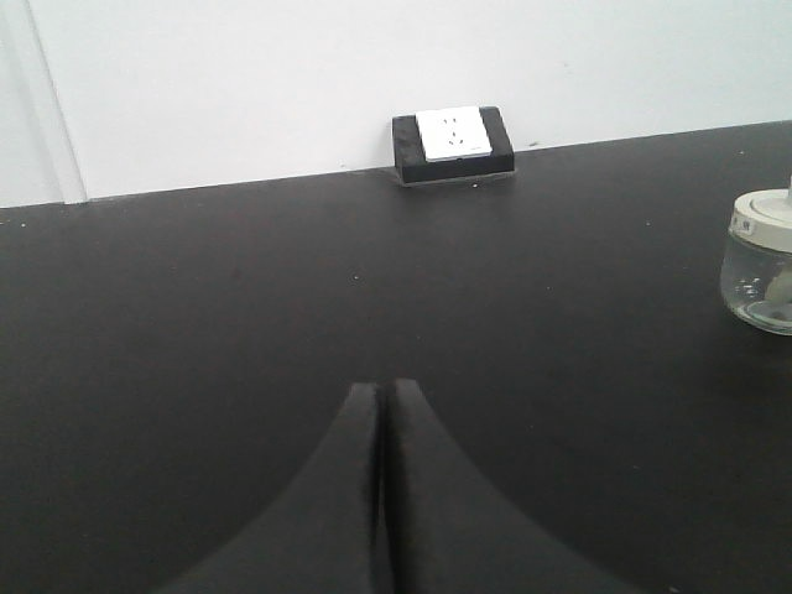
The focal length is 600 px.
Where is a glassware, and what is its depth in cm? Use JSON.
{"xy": [764, 260], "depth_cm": 38.6}
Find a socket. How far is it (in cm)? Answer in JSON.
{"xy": [454, 141], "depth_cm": 78.7}
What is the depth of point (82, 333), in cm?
49.2
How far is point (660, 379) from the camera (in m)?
0.379
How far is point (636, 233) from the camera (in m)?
0.582
